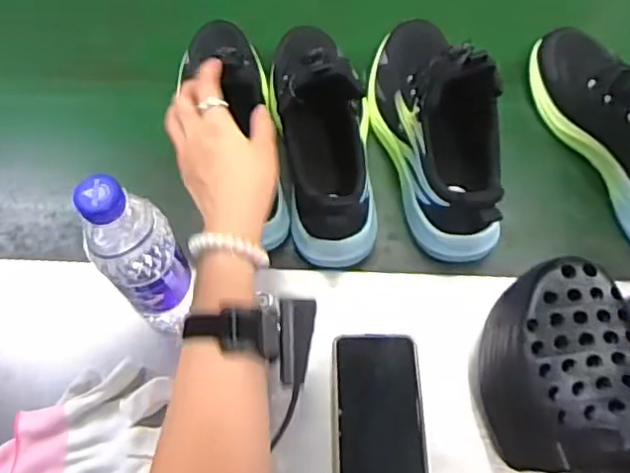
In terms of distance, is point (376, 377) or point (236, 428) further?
point (376, 377)

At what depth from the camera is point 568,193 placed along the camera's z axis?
2.193ft

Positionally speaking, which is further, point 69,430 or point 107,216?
point 69,430

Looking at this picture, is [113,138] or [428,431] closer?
[428,431]

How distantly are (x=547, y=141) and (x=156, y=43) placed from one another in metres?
0.495

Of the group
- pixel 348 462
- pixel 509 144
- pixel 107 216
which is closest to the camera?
pixel 107 216

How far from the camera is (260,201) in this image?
46.5cm

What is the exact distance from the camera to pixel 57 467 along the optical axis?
1.691 ft

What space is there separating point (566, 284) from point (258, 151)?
25.6cm

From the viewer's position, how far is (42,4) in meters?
0.794

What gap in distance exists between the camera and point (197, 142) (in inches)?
18.81

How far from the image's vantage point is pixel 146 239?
0.449 metres

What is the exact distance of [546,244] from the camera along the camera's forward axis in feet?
2.103

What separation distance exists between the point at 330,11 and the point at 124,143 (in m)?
0.327

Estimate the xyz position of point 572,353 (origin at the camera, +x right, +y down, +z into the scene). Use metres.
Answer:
(0.186, 0.085, 0.466)

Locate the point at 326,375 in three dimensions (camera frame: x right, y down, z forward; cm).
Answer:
(0.9, 12.4, 55.7)

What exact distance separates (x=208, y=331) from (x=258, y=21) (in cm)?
50.6

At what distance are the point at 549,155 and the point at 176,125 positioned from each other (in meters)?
0.417

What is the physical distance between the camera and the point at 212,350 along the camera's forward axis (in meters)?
0.422

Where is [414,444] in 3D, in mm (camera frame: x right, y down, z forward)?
(82, 173, 527)

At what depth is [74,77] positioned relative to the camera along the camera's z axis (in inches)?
30.10

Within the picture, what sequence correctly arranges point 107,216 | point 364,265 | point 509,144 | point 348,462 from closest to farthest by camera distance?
point 107,216, point 348,462, point 364,265, point 509,144

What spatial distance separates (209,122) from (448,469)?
34.4 cm
